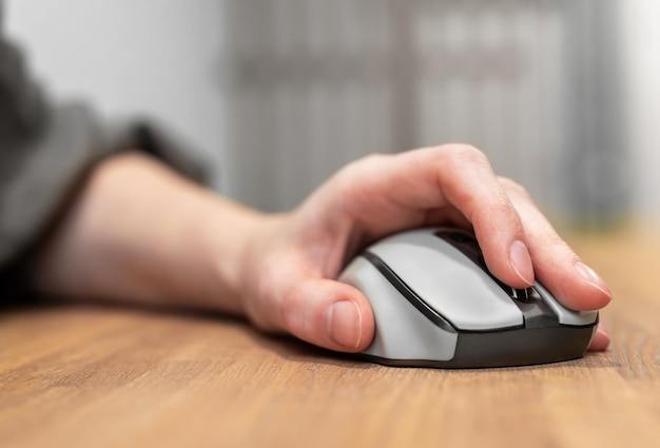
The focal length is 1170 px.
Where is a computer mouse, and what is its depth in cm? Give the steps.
Pixel: (459, 308)
Opposite edges: (343, 272), (587, 346)
Size in pixels = sqrt((587 - 343)^2 + (346 - 272)^2) = 255 px
Real size: about 8.0 cm
Distance = focal length * real size / size in pixels = 1170 * 8.0 / 255 = 36.7 cm
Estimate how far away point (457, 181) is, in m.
0.379
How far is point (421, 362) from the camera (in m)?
0.368
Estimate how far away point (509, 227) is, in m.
0.366
